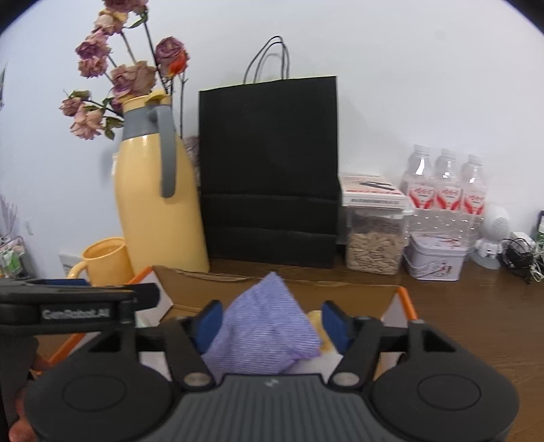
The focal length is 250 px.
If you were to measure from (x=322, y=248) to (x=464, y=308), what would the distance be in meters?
0.269

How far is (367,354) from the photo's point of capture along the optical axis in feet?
0.219

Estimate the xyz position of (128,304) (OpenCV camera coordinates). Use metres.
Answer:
(-0.082, 0.033, 0.123)

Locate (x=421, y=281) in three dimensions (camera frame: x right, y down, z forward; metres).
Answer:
(0.261, 0.063, 0.387)

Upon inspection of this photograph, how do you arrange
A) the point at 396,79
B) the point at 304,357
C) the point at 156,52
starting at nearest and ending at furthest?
the point at 304,357 < the point at 156,52 < the point at 396,79

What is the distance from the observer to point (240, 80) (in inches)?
17.74

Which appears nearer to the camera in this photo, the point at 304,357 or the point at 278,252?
the point at 304,357

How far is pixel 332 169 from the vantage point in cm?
37.7

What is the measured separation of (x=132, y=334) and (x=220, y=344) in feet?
0.488

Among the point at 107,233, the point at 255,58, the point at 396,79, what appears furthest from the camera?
the point at 107,233

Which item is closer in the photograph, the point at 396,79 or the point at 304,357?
the point at 304,357

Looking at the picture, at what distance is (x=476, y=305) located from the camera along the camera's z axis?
0.308 meters

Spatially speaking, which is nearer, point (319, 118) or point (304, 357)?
point (304, 357)

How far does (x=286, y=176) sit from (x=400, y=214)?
19.4 centimetres

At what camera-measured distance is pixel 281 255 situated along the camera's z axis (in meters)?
0.463

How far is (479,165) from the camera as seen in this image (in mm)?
365

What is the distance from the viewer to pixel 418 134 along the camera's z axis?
41.2 cm

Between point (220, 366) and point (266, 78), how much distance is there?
1.676 ft

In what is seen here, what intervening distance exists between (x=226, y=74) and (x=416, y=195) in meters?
0.464

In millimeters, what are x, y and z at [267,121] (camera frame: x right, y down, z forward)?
(-10, -206, 383)

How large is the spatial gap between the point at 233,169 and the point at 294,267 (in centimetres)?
20.9

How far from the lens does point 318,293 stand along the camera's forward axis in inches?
11.29

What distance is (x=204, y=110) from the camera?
40.2 centimetres
